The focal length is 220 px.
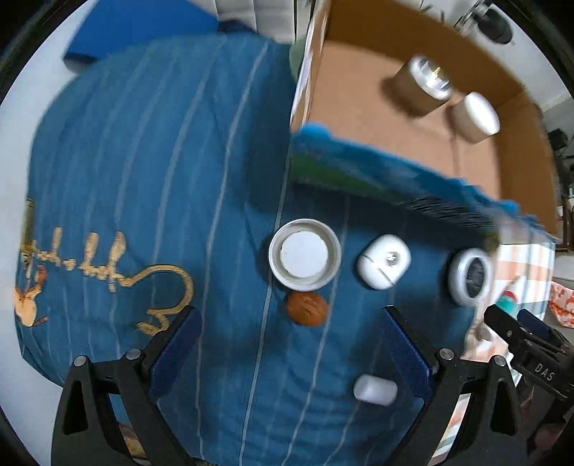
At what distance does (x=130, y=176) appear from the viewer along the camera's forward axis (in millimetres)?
215

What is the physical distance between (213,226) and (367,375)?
0.239 meters

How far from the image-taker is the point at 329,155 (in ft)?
0.403

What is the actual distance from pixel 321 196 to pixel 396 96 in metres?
0.180

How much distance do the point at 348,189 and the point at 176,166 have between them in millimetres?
187

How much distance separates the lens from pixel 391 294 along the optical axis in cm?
21.9

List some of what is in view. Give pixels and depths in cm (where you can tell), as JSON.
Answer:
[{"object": "small white cylinder", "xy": [375, 390], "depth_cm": 19.6}, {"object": "brown walnut", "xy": [307, 308], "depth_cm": 20.3}, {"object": "blue striped cloth", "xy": [144, 179], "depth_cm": 21.6}, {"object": "white jar", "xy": [475, 117]}, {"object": "round metal lid", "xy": [305, 255], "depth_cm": 20.2}, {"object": "cardboard box", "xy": [402, 151], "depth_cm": 21.8}]

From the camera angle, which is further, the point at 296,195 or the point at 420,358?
the point at 296,195

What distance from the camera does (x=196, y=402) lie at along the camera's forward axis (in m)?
0.216

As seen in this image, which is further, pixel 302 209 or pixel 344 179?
pixel 302 209

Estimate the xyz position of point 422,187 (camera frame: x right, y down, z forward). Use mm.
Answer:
(95, -38, 131)

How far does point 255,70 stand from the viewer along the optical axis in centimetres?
21.7

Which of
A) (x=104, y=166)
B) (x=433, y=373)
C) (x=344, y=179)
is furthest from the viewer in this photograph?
(x=104, y=166)

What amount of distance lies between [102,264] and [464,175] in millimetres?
497

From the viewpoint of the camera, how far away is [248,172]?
21.9cm

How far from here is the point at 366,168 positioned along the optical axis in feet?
0.420

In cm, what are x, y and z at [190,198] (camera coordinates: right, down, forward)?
(-10.4, -4.7, 21.8)

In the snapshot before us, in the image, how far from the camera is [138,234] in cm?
21.7
